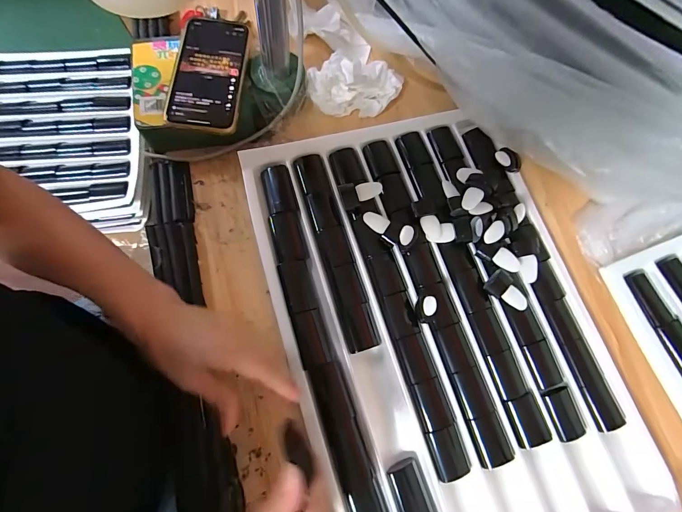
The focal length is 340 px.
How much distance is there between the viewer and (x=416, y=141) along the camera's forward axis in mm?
435

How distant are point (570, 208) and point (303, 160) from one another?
0.35 metres

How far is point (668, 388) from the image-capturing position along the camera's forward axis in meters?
0.37

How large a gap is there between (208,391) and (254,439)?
0.335 feet

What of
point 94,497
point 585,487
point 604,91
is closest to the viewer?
point 94,497

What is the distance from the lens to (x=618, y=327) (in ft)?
1.31

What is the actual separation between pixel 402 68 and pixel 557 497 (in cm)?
55.2

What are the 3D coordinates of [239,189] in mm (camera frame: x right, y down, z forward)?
(-122, -81, 410)

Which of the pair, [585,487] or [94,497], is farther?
[585,487]

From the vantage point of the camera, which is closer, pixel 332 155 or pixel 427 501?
pixel 427 501

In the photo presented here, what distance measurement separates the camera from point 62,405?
0.29m

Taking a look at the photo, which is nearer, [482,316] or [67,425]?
[67,425]

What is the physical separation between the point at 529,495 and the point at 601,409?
0.395 feet

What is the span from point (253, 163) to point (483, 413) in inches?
14.46

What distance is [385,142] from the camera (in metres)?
0.43

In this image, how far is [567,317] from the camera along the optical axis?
0.39 m

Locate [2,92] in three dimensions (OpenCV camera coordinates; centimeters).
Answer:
(-63.7, -30.7, 63.8)

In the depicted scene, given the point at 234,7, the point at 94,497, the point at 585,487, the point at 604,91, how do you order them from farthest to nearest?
the point at 234,7 > the point at 585,487 > the point at 604,91 > the point at 94,497

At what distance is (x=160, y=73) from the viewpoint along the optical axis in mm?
390

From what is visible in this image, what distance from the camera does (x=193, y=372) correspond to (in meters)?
0.27

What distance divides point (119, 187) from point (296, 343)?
0.48 metres

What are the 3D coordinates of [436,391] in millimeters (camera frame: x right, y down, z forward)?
(97, 137, 345)

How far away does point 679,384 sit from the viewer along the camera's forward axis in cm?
36.5
